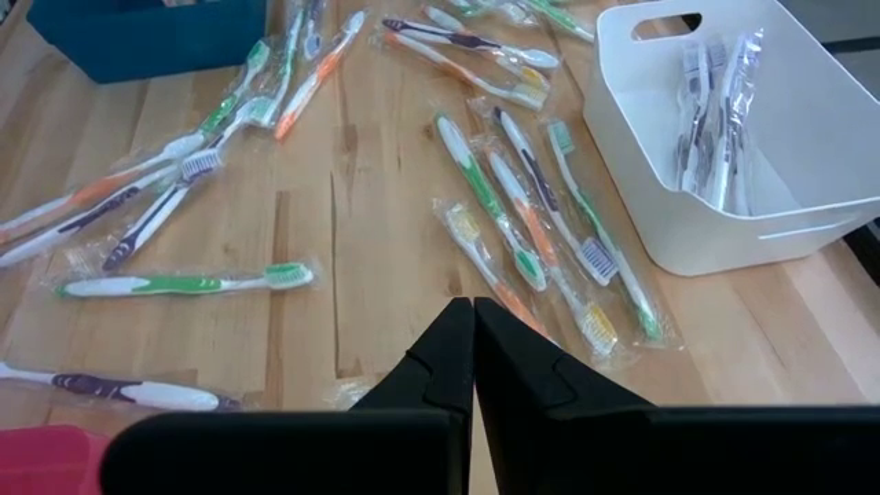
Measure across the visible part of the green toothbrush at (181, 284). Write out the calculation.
Actual size ≈ 18.4 cm
Endpoints: (58, 294), (313, 274)
Size in the image = √((313 − 58)² + (294 − 274)²) = 256 px
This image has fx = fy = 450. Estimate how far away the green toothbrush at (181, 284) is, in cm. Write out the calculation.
Depth = focal length × actual size ÷ size in the image = 450 × 18.4 ÷ 256 = 32.3 cm
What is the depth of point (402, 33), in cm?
44.1
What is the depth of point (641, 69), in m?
0.37
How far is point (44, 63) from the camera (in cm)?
45.2
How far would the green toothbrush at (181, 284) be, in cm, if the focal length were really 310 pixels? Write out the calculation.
Depth = focal length × actual size ÷ size in the image = 310 × 18.4 ÷ 256 = 22.3 cm
